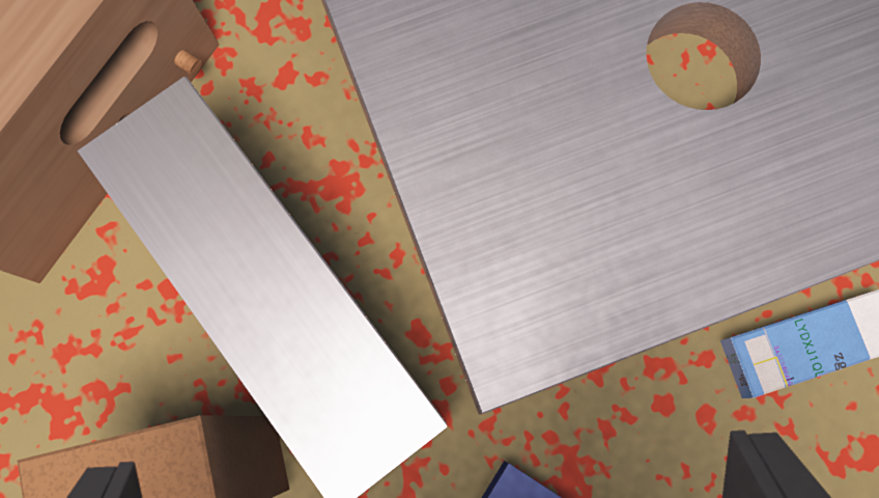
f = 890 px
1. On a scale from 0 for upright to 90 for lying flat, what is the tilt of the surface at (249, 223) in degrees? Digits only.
90
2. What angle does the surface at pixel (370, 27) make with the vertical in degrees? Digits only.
90
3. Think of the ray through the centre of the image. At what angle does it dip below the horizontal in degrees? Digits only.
79
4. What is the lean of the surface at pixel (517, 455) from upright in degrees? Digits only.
90
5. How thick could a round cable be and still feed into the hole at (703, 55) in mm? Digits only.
39
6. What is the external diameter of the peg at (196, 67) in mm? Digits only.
6
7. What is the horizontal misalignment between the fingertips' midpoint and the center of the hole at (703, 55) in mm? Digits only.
158
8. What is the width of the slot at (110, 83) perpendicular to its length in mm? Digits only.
18
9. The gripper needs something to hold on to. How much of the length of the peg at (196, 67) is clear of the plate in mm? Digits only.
7
